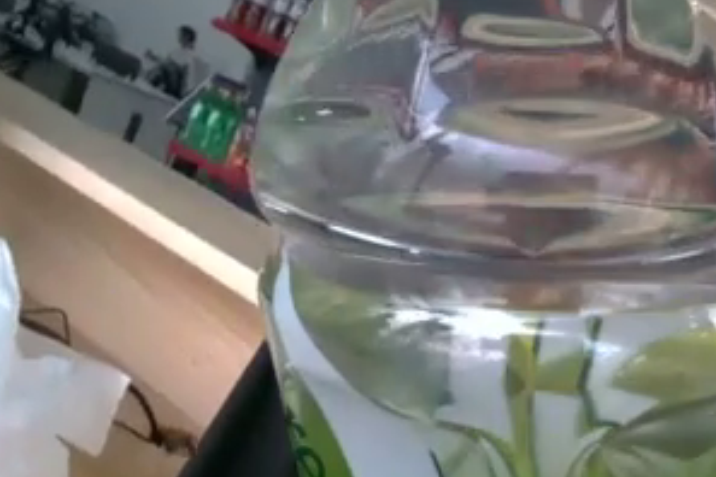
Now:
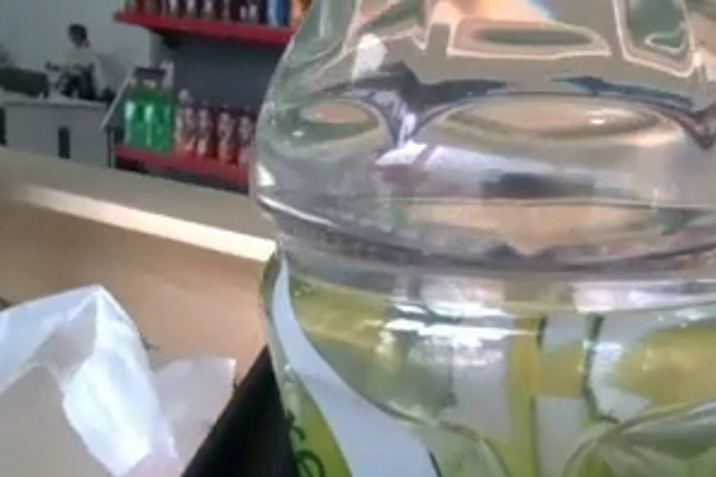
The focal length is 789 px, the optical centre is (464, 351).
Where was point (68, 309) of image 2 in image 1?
out of view
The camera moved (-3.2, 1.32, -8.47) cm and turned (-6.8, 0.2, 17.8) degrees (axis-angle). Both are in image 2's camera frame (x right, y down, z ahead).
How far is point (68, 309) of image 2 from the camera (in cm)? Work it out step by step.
Match in image 1: out of view, so can't triangulate
Estimated depth ~ 49.2 cm
